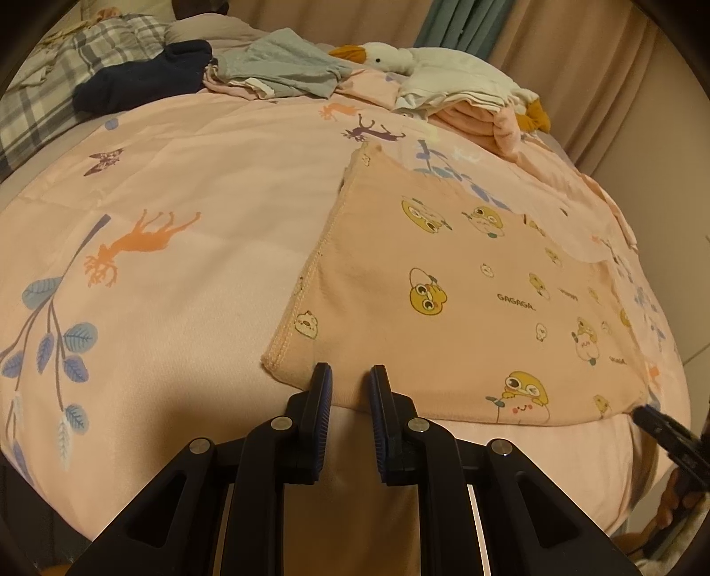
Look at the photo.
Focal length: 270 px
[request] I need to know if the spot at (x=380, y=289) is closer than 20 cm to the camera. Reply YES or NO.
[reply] YES
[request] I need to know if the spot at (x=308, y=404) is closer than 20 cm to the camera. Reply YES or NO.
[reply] YES
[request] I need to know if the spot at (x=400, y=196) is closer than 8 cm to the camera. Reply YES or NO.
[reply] NO
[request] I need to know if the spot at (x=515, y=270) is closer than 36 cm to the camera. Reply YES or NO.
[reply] YES
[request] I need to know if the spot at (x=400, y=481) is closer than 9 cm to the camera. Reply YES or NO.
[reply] YES
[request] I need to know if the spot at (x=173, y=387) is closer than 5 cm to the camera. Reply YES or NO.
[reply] NO
